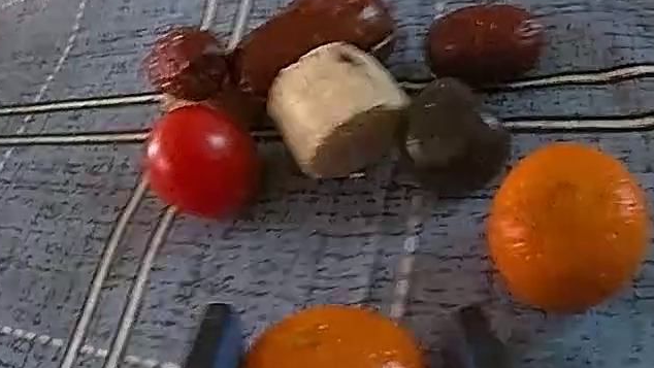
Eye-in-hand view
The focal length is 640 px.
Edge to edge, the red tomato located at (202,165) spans 3.0 cm.
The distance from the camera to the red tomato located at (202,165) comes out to 14.9 cm.
